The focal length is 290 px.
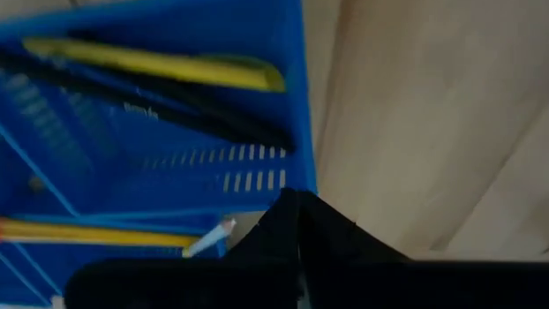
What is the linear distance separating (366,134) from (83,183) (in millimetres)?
190

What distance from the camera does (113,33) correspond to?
16.2 centimetres

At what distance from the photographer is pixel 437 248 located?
0.925ft

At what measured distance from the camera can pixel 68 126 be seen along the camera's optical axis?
17.3 cm

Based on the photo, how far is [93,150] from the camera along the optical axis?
18.9 centimetres

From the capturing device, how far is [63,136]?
0.17m

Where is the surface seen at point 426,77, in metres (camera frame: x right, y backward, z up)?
(0.093, -0.173, 0.047)

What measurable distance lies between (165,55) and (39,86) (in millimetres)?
69

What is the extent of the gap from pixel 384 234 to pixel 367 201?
5.2 centimetres

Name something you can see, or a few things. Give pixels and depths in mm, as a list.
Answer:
- dark pen (168, 104): 177 mm
- yellow pencil (159, 66): 152 mm

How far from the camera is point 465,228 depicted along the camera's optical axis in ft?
0.85

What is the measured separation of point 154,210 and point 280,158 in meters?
0.08

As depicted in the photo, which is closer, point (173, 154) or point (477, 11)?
point (477, 11)

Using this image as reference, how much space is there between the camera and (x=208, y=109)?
0.558ft

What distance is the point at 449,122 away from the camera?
0.19 meters

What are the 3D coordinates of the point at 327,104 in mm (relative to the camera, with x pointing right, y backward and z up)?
(34, -187, 33)

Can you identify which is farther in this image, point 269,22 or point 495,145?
point 495,145
